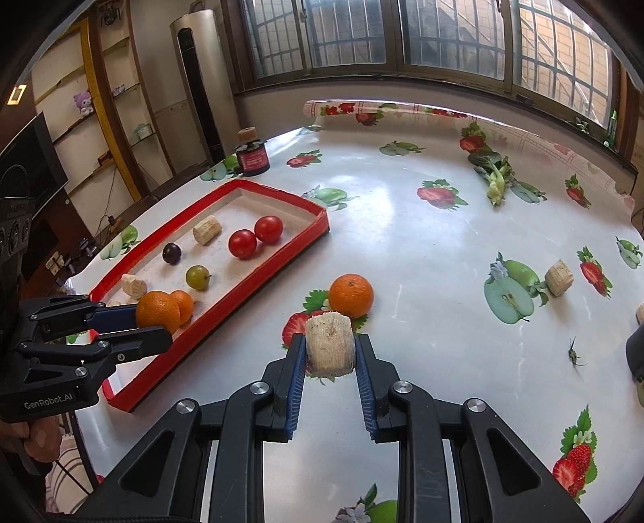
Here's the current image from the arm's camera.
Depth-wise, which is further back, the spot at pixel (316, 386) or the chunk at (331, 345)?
spot at pixel (316, 386)
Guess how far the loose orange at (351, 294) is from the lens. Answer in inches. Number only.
7.2
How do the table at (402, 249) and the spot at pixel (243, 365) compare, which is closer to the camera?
spot at pixel (243, 365)
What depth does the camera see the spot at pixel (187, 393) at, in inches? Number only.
6.6
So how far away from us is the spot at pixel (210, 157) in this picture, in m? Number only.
1.700
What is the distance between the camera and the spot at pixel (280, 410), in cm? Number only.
7.2
